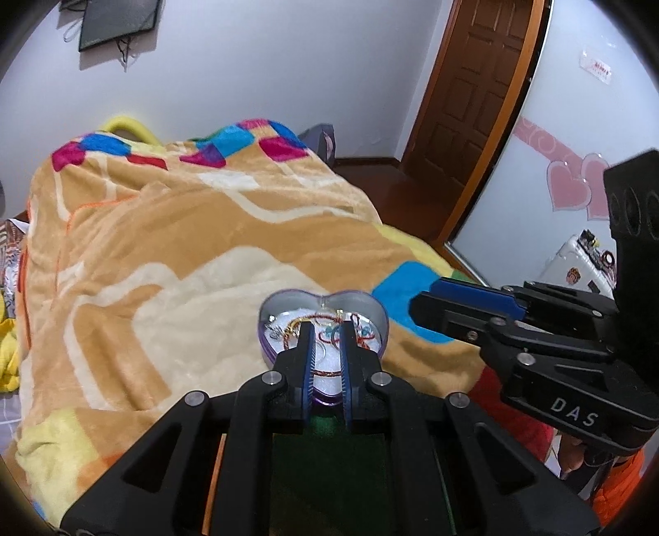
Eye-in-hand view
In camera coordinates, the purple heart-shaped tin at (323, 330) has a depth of 19.0 cm.
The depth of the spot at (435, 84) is 146.6 cm.
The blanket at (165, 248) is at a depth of 22.0 cm.
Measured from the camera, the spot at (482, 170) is 91.6 cm away.
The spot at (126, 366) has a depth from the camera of 14.2 cm.
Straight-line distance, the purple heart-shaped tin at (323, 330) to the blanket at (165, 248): 18.0 cm.
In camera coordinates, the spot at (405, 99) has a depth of 165.8 cm.
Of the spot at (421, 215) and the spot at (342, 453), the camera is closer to the spot at (342, 453).
